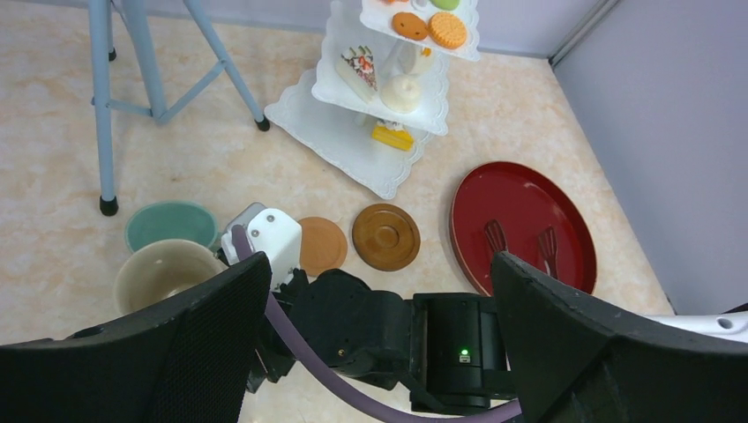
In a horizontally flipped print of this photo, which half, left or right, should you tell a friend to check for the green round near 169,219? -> right
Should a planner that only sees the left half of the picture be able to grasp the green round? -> yes
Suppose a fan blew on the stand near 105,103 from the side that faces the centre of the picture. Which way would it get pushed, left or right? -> left
